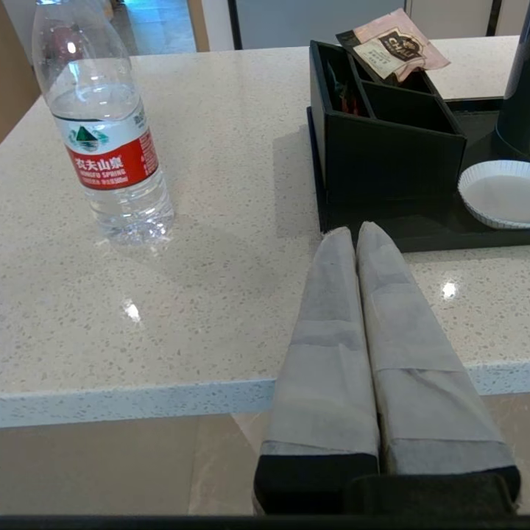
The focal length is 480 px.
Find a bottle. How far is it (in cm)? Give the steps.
Location: (79, 52)
Endpoints: (60, 131), (143, 106)
Size in the image = √((143 − 60)² + (131 − 106)²) = 87 px
Physical size ≈ 6.0 cm
Depth = focal length × physical size / size in the image = 480 × 6.0 / 87 = 33.1 cm
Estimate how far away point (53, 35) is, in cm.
29.9
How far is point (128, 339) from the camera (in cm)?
34.1
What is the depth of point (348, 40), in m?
0.503
